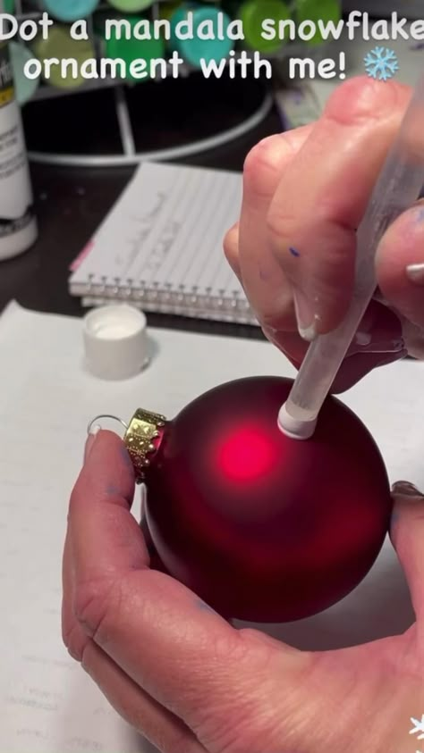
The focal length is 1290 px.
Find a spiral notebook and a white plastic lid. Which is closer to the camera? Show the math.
Spiral notebook: pixel (167, 246), depth ~ 50.2 cm
White plastic lid: pixel (115, 341), depth ~ 44.2 cm
Compare the depths: 44.2 < 50.2
Closer: white plastic lid
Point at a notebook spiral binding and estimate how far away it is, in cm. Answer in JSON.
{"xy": [166, 300], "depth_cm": 47.8}
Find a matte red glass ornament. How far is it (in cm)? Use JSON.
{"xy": [265, 504], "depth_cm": 32.9}
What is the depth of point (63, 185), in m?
0.560
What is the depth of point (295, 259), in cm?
31.2
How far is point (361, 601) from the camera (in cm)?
37.3
